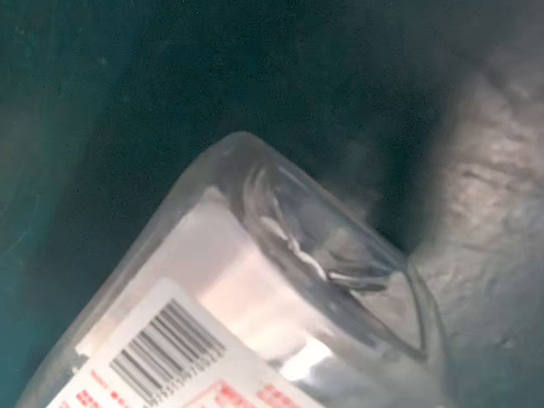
The distance between the lens and point (275, 88) is 99 millimeters.
Straight-line distance, point (304, 159) to point (114, 403): 70 millimeters.
The Euclidean distance from point (269, 66) to point (471, 115) measures 42 millimeters.
In this image, the depth of point (114, 403) is roughly 85 millimeters.
The segment joining point (275, 88) and point (22, 220) has a length of 92 millimeters.
The image puts point (471, 115) at a depth of 100 millimeters.
The camera sees point (304, 159) at a depth of 106 millimeters.
